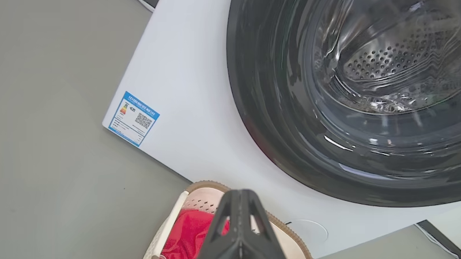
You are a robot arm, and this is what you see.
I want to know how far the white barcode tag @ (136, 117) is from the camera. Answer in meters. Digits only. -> 0.530
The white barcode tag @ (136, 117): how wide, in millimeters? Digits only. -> 71
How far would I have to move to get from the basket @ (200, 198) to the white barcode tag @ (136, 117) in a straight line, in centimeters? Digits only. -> 19.6
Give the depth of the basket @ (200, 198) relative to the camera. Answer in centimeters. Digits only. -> 50.0
